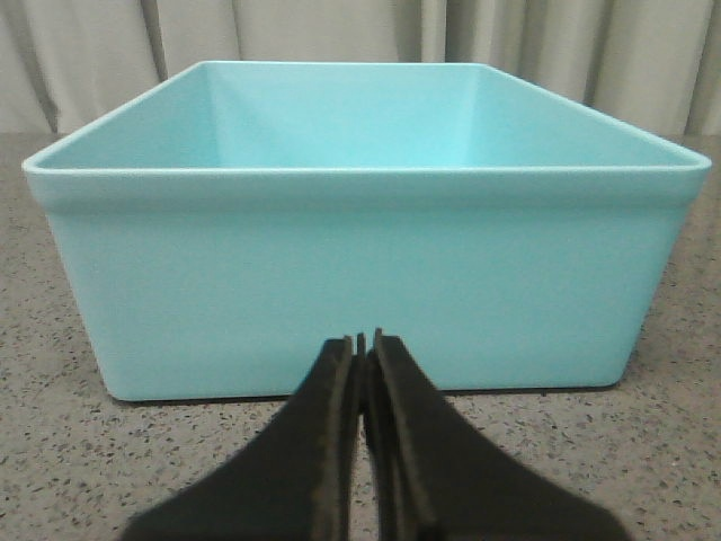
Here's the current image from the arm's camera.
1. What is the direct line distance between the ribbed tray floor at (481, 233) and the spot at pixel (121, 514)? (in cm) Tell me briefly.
I can't find the ribbed tray floor in this picture.
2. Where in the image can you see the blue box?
(361, 282)
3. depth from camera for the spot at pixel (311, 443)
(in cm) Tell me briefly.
The depth is 7.6 cm.
